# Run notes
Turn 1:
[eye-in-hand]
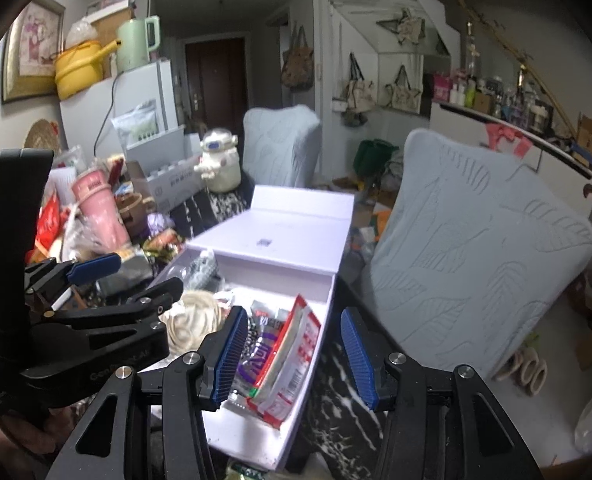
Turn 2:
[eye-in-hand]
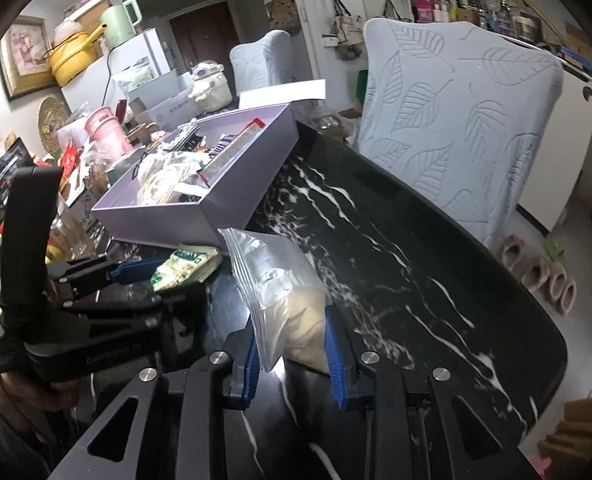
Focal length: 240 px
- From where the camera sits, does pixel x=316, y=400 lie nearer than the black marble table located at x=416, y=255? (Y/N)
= Y
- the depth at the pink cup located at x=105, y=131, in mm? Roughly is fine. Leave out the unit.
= 373
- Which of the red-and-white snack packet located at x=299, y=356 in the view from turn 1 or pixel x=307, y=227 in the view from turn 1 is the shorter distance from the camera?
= red-and-white snack packet located at x=299, y=356 in the view from turn 1
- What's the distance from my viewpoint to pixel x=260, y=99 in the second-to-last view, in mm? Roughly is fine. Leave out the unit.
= 3054
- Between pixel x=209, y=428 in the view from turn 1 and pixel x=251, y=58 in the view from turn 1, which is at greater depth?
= pixel x=251, y=58 in the view from turn 1
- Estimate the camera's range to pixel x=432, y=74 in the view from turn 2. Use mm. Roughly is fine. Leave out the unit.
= 322
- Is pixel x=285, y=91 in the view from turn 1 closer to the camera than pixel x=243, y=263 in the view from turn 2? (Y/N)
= N
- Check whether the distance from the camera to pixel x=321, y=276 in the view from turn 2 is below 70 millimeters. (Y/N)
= N
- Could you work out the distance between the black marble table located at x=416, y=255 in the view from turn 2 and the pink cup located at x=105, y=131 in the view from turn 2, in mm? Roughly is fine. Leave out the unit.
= 620
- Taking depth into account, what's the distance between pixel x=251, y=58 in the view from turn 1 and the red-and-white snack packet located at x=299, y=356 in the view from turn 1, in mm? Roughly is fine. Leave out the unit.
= 3928
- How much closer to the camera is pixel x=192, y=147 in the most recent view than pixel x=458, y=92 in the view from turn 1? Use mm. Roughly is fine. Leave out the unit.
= 683
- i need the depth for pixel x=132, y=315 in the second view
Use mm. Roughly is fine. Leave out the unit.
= 112
